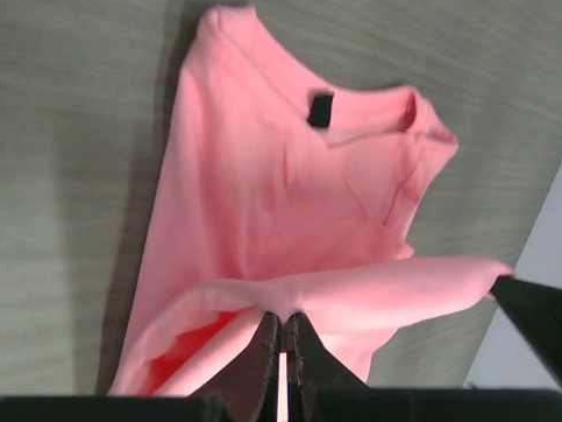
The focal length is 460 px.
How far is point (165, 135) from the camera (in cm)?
20.6
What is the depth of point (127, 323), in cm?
23.5
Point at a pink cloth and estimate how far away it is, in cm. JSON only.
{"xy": [284, 216], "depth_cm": 26.7}
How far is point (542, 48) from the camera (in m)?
0.417
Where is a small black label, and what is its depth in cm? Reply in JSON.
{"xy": [320, 117], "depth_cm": 25.6}
